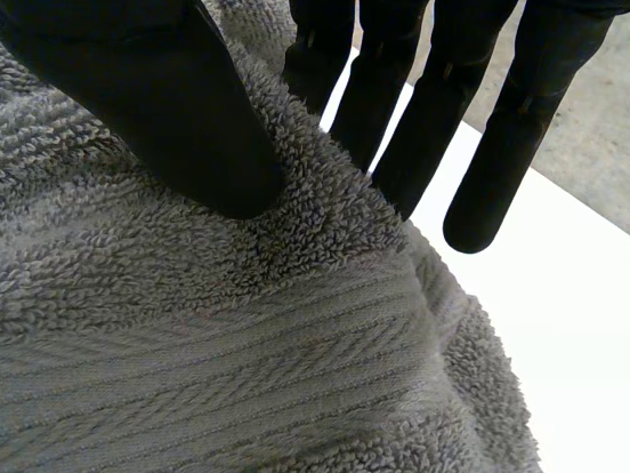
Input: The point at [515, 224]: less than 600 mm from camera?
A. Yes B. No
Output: A
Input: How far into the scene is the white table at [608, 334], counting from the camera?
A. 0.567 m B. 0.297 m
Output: B
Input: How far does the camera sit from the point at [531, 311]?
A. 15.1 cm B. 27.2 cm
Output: B
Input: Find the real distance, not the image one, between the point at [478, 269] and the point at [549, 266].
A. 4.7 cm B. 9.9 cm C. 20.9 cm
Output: B
